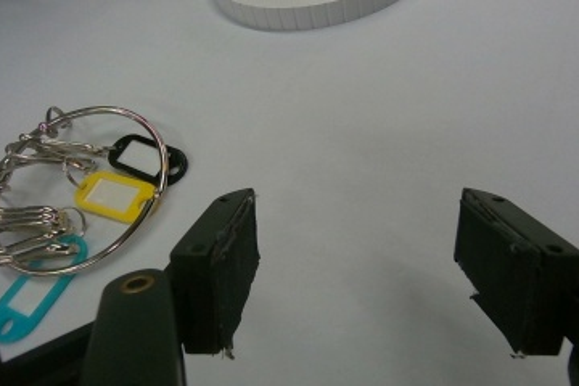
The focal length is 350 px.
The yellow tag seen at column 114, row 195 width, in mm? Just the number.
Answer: 23
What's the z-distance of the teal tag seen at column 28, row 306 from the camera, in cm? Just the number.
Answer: 14.8
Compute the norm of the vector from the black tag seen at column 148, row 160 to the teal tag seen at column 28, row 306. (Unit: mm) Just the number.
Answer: 81
